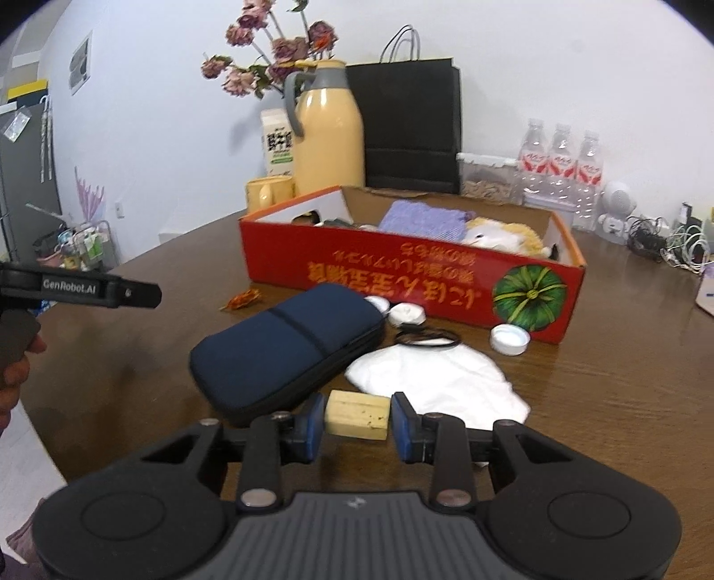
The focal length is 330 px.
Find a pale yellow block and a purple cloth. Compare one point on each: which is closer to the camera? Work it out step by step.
Pale yellow block: at (360, 416), depth ~ 14.0 cm
Purple cloth: at (407, 218), depth ~ 34.9 cm
Comparison: 14.0 < 34.9
Closer: pale yellow block
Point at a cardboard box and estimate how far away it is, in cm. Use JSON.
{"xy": [459, 283], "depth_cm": 25.5}
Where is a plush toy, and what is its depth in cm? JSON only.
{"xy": [514, 238], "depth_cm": 28.5}
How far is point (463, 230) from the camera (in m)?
0.341
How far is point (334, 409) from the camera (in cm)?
14.1
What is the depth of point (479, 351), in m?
0.241
